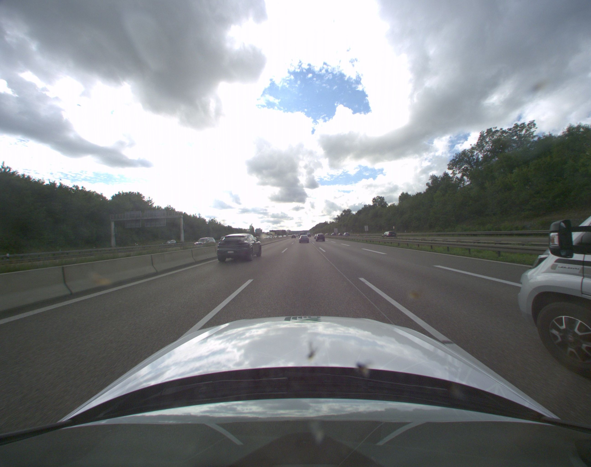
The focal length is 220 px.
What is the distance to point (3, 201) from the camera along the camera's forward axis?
35911 millimetres

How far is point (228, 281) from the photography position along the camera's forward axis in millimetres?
7361

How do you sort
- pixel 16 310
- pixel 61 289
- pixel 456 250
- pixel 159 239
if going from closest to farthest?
1. pixel 16 310
2. pixel 61 289
3. pixel 456 250
4. pixel 159 239

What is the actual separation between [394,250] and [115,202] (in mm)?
71547

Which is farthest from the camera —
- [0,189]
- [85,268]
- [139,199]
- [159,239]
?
[159,239]

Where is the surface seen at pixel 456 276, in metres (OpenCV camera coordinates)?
(5.04, 1.40, 7.12)

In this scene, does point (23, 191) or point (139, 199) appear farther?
point (139, 199)

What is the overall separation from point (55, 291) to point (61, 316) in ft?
6.82

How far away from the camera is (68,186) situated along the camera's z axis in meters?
52.5

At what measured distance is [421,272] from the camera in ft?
25.8

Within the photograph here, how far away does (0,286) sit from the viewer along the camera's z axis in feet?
15.7

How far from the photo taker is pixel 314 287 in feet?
20.1

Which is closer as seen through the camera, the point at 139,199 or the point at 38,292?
the point at 38,292

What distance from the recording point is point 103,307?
494 centimetres

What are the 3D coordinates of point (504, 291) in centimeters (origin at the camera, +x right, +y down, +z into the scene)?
(485, 139, 524)

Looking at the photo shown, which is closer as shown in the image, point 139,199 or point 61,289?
point 61,289

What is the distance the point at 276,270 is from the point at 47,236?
56.7 m

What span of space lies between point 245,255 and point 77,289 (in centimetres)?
650

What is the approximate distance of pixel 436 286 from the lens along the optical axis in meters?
5.98

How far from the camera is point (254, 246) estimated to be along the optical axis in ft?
46.6

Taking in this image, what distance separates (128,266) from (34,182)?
2265 inches

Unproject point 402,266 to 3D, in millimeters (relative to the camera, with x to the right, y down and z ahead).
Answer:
(4319, 1425, 9302)

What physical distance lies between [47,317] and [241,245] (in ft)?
24.0
